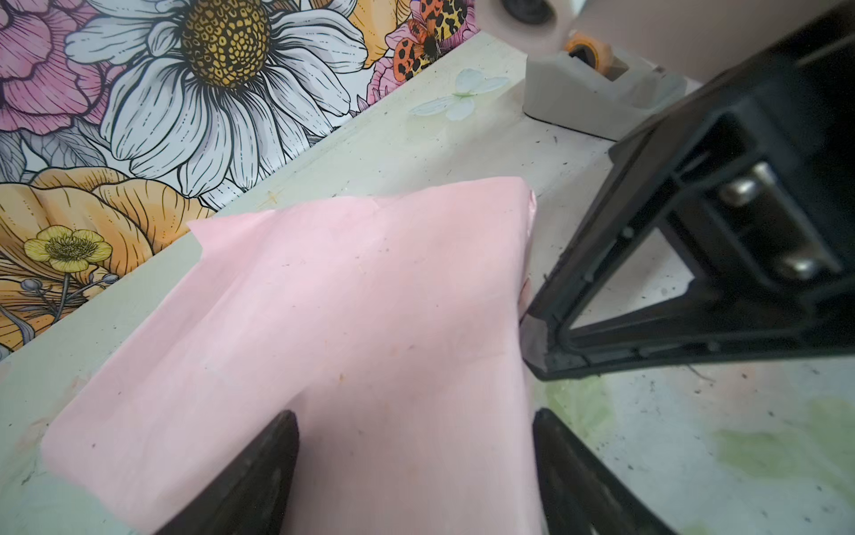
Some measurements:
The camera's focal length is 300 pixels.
fingertip aim correction toward the grey tape dispenser near 578,97 (centimetres)	right by 13.4, up by 8.7
fingertip aim correction toward the paper near 370,301 (centimetres)	left by 1.7, up by 1.9
forward gap from fingertips along the approach axis to the grey tape dispenser near 578,97 (centimetres)	20.8
the paper near 370,301 depth along approach from the jaw tips (centimetres)	3.9
